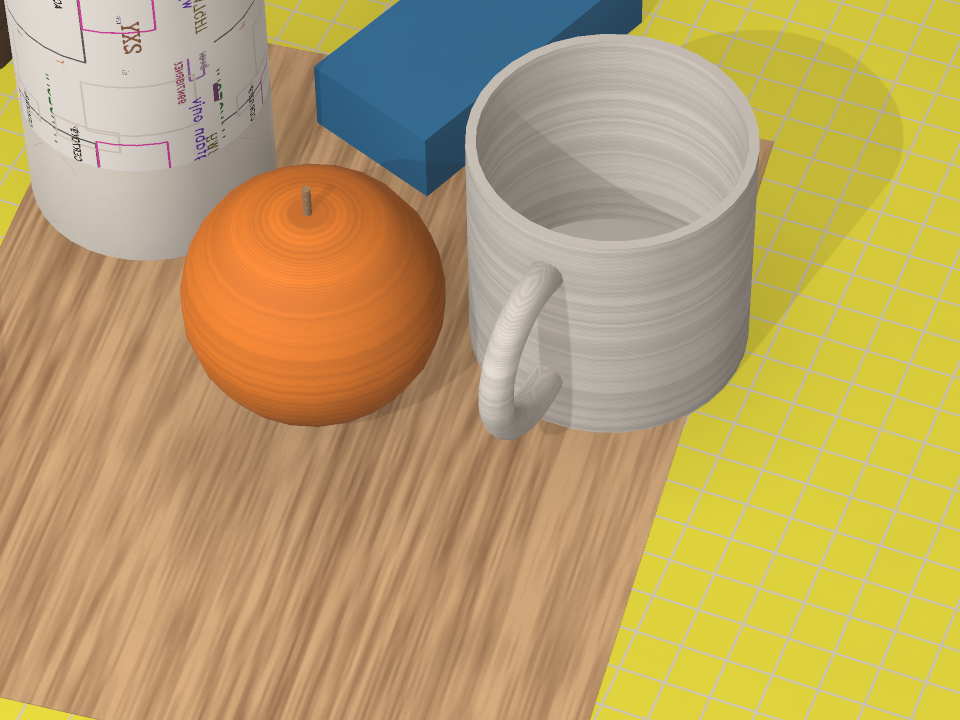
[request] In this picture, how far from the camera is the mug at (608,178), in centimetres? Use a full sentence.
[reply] The mug at (608,178) sits 120.7 centimetres from the camera.
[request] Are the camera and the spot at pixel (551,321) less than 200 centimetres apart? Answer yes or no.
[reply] Yes.
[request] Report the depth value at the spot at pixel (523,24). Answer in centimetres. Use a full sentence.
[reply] The camera depth at the spot at pixel (523,24) is 124.6 centimetres.
